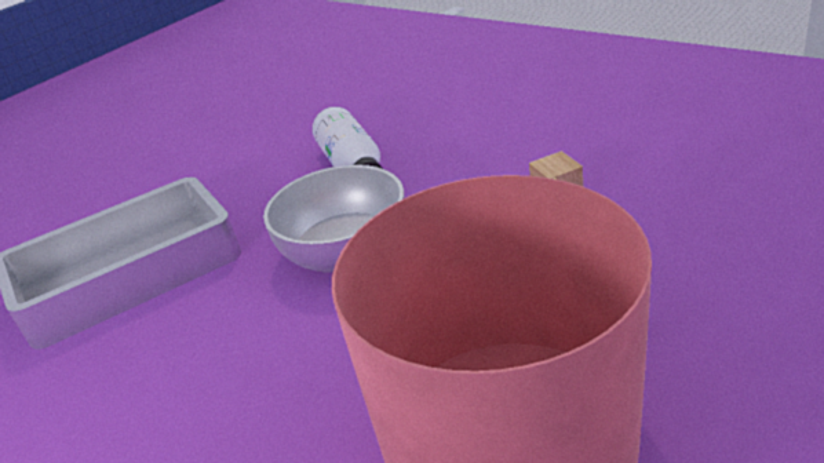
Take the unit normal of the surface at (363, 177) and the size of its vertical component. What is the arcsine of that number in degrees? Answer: Roughly 4 degrees.
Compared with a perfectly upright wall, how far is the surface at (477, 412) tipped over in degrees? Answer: Roughly 1 degree.
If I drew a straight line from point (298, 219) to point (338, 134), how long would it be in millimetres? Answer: Roughly 117 mm.
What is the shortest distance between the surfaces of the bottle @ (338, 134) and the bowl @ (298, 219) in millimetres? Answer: Roughly 18 mm.
